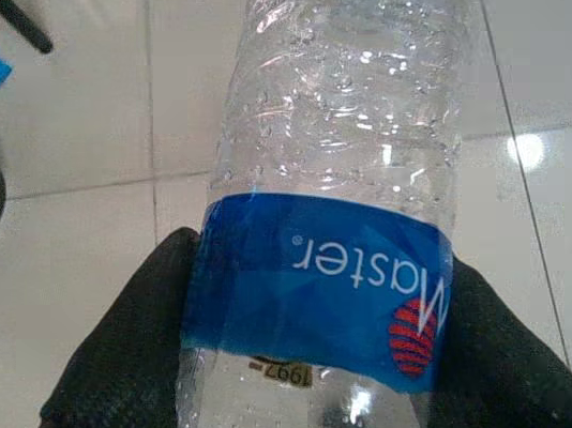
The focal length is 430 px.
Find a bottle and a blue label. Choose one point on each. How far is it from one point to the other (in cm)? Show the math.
Bottle: at (316, 310), depth ≈ 6.5 cm
Blue label: at (304, 278), depth ≈ 6.7 cm
Gap in the image plane ≈ 0.5 cm
Depth gap = 6.7 − 6.5 = 0.2 cm
Straight-line distance = √(gap in the image plane² + depth gap²) = √(0.5² + 0.2²) = 0.5 cm
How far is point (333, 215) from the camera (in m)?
0.070
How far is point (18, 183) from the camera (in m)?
0.741
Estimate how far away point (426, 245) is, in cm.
7.2
